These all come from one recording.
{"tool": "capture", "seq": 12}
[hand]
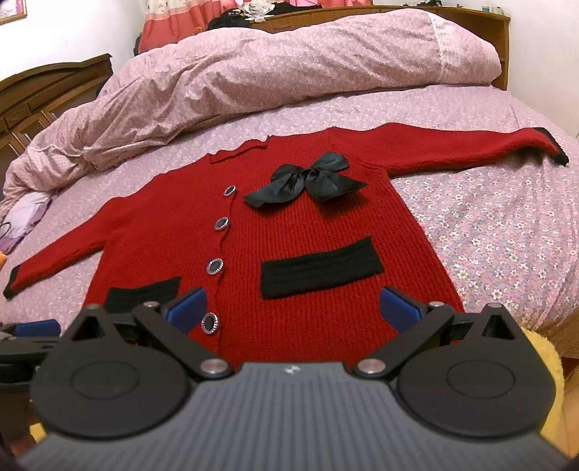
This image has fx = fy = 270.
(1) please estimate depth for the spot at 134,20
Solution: 177.7 cm.
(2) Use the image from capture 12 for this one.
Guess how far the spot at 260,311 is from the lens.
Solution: 23.9 cm.
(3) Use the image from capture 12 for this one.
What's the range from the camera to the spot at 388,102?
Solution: 56.8 cm.
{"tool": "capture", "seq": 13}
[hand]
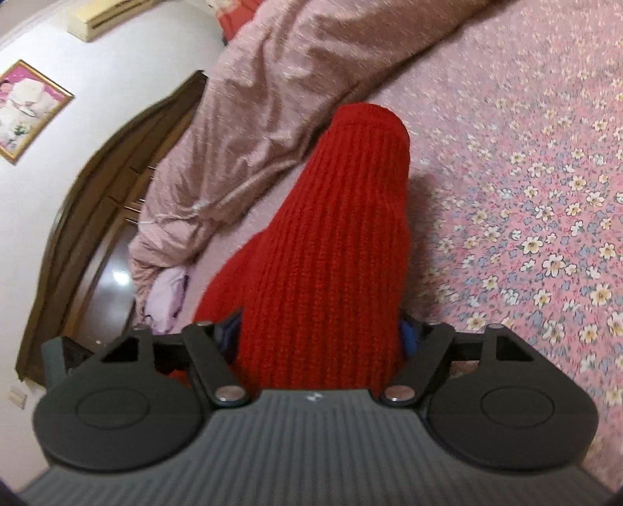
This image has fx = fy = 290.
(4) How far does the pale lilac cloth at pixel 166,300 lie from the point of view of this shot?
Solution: 76.6 cm.
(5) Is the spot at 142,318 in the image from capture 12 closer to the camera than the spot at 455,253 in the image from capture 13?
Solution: Yep.
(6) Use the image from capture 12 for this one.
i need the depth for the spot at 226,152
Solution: 53.1 cm.
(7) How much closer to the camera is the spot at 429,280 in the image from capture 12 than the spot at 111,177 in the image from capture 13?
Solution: 97.2 cm.
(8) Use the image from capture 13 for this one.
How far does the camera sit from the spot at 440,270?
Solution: 16.9 cm.
